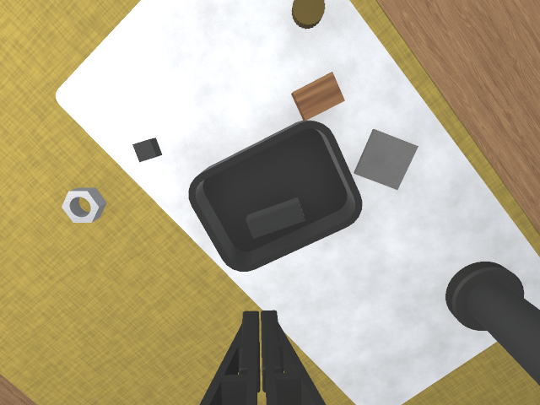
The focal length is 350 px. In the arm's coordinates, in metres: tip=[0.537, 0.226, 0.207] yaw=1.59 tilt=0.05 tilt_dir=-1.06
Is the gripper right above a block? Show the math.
Block: pixel (275, 218)
Where the gripper would land: (267, 201)
Offset right in the picture ≈ 0.010 m
Offset up in the picture ≈ -0.014 m
Picture right, in the arm's axes = (cos(yaw), sin(yaw)) = (cos(1.59), sin(1.59)) = (-0.019, 1.000)
Picture up, in the arm's axes = (-sin(yaw), cos(yaw)) = (-1.000, -0.019)
Move = offset right · picture right + offset up · picture up = 0.010 · (-0.019, 1.000) + (-0.014) · (-1.000, -0.019) = (0.014, 0.010) m
Target = tip + move = (0.537, 0.226) + (0.014, 0.010) = (0.551, 0.236) m
Distance to move = √(0.014² + 0.010²) = 0.017 m
Lined up (within 0.02 m)? 0.017 < 0.02, so yes
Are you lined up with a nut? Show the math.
Nut: pixel (76, 208)
Where the gripper would land: (267, 201)
Offset right in the picture ≈ -0.232 m
Offset up in the picture ≈ -0.008 m
Picture right, in the arm's axes = (cos(yaw), sin(yaw)) = (cos(1.59), sin(1.59)) = (-0.019, 1.000)
Picture up, in the arm's axes = (-sin(yaw), cos(yaw)) = (-1.000, -0.019)
Move = offset right · picture right + offset up · picture up = -0.232 · (-0.019, 1.000) + (-0.008) · (-1.000, -0.019) = (0.012, -0.232) m
Target = tip + move = (0.537, 0.226) + (0.012, -0.232) = (0.549, -0.006) m
Distance to move = √(0.012² + (-0.232)²) = 0.232 m
Lined up (within 0.02 m)? 0.232 ≥ 0.02, so no
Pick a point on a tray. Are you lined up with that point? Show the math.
Tray: pixel (272, 186)
Where the gripper would land: (267, 201)
Offset right in the picture ≈ 0.006 m
Offset up in the picture ≈ 0.019 m
Picture right, in the arm's axes = (cos(yaw), sin(yaw)) = (cos(1.59), sin(1.59)) = (-0.019, 1.000)
Picture up, in the arm's axes = (-sin(yaw), cos(yaw)) = (-1.000, -0.019)
Move = offset right · picture right + offset up · picture up = 0.006 · (-0.019, 1.000) + 0.019 · (-1.000, -0.019) = (-0.019, 0.006) m
Target = tip + move = (0.537, 0.226) + (-0.019, 0.006) = (0.518, 0.232) m
Distance to move = √((-0.019)² + 0.006²) = 0.01992 m
Lined up (within 0.02 m)? 0.01992 < 0.02, so yes
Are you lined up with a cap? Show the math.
Cap: pixel (307, 13)
Where the gripper would land: (267, 201)
Offset right in the picture ≈ 0.043 m
Offset up in the picture ≈ 0.203 m
Picture right, in the arm's axes = (cos(yaw), sin(yaw)) = (cos(1.59), sin(1.59)) = (-0.019, 1.000)
Picture up, in the arm's axes = (-sin(yaw), cos(yaw)) = (-1.000, -0.019)
Move = offset right · picture right + offset up · picture up = 0.043 · (-0.019, 1.000) + 0.203 · (-1.000, -0.019) = (-0.204, 0.039) m
Target = tip + move = (0.537, 0.226) + (-0.204, 0.039) = (0.333, 0.265) m
Distance to move = √((-0.204)² + 0.039²) = 0.208 m
Lined up (within 0.02 m)? 0.208 ≥ 0.02, so no
